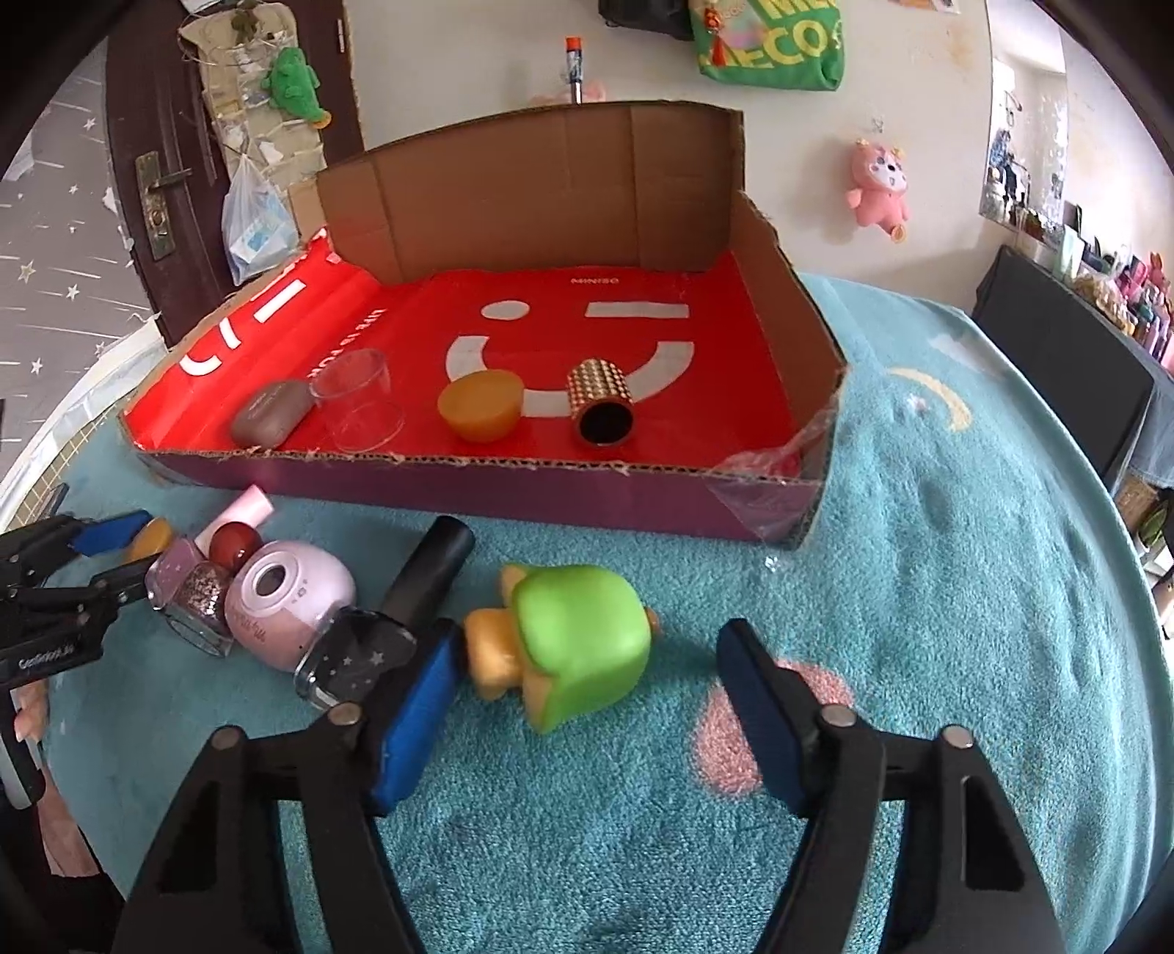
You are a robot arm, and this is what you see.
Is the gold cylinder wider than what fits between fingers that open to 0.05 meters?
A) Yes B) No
B
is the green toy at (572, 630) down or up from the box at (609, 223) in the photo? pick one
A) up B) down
B
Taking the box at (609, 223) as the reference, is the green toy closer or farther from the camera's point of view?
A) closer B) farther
A
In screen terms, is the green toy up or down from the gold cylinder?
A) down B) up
A
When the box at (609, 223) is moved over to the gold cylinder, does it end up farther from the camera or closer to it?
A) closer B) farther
A
